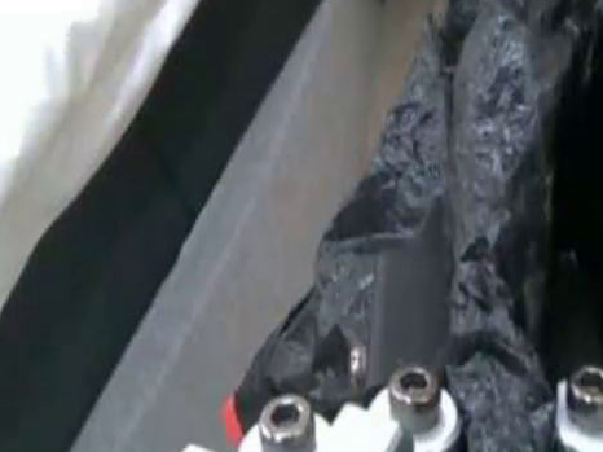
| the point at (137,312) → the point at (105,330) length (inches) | 1.2 |
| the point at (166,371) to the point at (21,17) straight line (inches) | 7.8 |
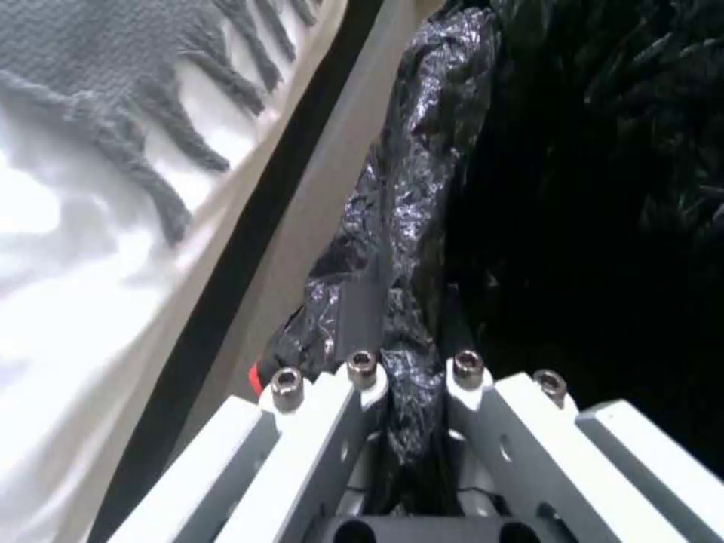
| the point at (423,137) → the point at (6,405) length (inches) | 10.2 |
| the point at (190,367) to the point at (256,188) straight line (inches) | 6.9 |
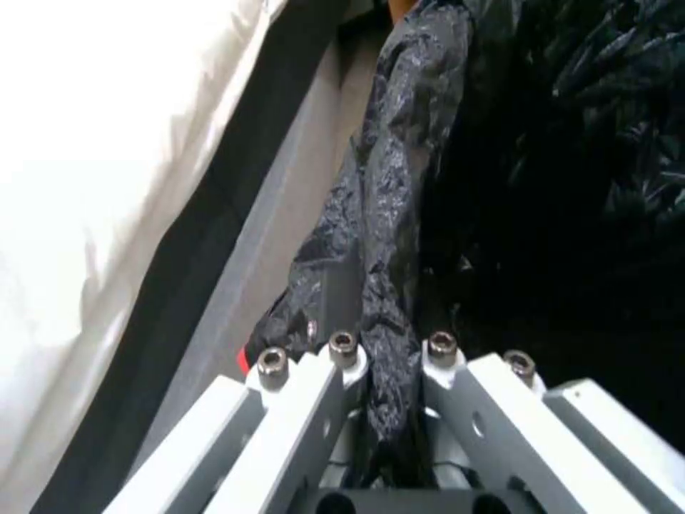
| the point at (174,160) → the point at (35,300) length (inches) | 5.8 |
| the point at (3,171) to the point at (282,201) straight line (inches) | 13.6 |
